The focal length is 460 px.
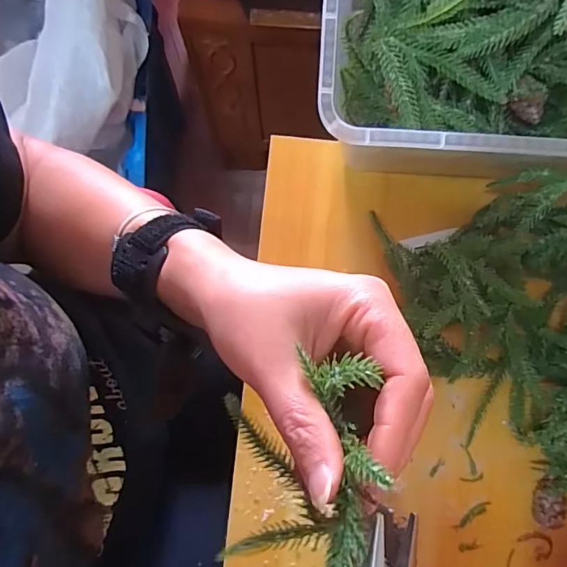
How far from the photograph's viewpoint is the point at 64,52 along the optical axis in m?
0.581

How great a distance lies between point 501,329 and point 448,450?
4.08 inches

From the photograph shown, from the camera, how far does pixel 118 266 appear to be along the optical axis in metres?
0.240

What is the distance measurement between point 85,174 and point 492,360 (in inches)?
12.96

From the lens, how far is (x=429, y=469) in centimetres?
35.7

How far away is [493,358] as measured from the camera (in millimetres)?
370

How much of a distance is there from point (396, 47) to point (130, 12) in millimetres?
466

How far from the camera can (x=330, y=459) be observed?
153mm

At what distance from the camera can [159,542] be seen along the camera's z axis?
16.09 inches

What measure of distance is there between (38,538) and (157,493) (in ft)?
0.732

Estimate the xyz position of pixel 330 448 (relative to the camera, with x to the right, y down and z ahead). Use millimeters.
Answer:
(16, 56, 155)

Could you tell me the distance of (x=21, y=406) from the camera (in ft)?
0.671

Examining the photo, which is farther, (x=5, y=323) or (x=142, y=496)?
(x=142, y=496)

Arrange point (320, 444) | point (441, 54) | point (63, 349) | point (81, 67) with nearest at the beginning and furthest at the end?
1. point (320, 444)
2. point (63, 349)
3. point (441, 54)
4. point (81, 67)

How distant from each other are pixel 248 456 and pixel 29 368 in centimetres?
19.7

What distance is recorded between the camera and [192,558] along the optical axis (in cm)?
40.1

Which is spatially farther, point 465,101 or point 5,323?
point 465,101

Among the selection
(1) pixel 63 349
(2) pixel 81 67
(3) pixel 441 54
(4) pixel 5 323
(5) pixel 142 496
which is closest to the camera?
(4) pixel 5 323

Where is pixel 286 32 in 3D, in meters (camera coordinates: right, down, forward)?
(0.005, -0.310, 0.589)

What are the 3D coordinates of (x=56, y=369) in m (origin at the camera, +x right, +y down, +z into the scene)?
(-0.109, 0.042, 0.226)

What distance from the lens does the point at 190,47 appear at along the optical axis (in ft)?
2.112

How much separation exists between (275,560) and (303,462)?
241 millimetres

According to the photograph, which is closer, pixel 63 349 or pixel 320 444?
pixel 320 444
